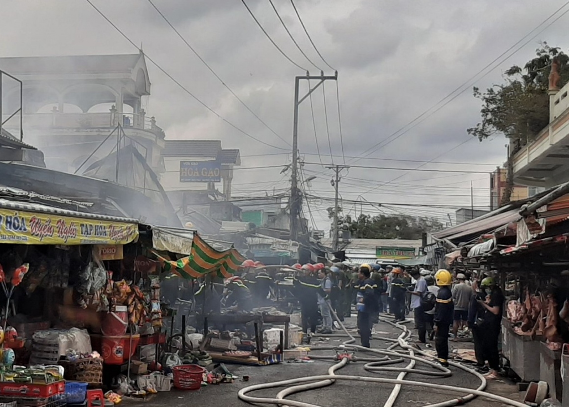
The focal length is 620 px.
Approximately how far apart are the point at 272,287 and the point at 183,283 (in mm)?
6962

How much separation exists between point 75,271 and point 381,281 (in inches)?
569

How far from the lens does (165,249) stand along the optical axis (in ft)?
33.4

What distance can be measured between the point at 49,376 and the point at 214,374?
4580 millimetres

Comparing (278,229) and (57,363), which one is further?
(278,229)

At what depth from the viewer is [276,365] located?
12877mm

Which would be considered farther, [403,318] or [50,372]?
[403,318]

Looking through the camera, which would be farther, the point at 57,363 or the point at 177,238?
the point at 177,238

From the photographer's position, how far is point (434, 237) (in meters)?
20.2

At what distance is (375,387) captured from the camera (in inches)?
420

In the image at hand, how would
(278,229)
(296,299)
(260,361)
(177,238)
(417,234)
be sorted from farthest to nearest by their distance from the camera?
(417,234), (278,229), (296,299), (260,361), (177,238)

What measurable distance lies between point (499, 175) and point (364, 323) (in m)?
19.4

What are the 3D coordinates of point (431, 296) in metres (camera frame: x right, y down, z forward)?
(4.13, 2.62, 17.48)

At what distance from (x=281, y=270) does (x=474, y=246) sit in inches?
503

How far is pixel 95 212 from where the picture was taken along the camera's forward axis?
1269cm

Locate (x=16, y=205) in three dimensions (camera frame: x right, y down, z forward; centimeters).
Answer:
(-274, 3, 630)

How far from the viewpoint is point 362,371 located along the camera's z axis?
12.3 metres

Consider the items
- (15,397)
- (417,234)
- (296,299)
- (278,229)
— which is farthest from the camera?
(417,234)

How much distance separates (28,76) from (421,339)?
81.5 feet

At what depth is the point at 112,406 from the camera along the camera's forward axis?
8386 millimetres

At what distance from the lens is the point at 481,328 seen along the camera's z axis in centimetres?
1210

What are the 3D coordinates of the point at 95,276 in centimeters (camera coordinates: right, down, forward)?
(-279, 107, 909)

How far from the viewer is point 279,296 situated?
2644 centimetres
